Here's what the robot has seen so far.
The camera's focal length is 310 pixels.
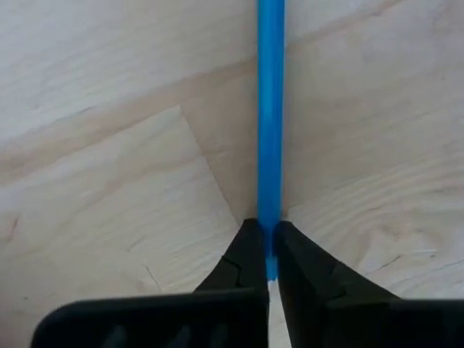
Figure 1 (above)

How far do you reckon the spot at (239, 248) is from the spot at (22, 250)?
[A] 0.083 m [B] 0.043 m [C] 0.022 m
[A]
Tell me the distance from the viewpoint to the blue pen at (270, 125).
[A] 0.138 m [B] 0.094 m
[B]
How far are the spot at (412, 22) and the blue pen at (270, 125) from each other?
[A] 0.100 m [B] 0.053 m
[B]
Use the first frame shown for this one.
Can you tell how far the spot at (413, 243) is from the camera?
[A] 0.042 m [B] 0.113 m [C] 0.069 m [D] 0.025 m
[B]
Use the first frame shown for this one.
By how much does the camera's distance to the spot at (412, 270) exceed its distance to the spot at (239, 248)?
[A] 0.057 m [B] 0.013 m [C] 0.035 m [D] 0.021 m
[C]
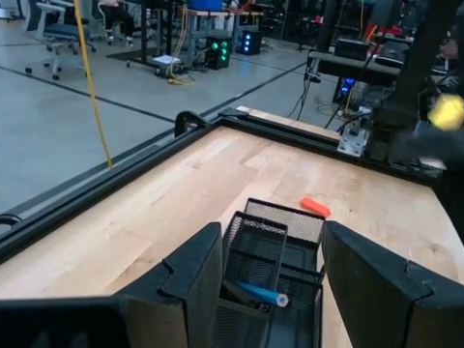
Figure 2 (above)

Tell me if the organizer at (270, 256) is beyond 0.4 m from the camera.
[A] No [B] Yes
[A]
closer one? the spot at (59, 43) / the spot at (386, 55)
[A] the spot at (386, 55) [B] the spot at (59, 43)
[A]
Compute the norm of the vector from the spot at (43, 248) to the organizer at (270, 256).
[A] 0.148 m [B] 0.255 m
[B]
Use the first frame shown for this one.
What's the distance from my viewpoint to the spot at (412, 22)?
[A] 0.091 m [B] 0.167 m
[A]
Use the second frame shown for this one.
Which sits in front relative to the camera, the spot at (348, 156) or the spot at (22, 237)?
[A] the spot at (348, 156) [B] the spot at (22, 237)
[B]
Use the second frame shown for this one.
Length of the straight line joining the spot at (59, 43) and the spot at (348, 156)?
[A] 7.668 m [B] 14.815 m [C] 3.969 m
[C]
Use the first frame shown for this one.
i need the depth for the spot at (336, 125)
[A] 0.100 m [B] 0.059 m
[A]
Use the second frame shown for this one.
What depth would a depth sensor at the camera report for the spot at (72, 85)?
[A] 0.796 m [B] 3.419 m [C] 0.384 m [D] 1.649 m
[B]
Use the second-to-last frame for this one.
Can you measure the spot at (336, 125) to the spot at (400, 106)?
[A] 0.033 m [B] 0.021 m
[B]
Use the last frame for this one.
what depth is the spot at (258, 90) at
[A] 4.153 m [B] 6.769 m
[A]
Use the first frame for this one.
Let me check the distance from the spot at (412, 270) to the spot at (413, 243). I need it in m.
0.012 m
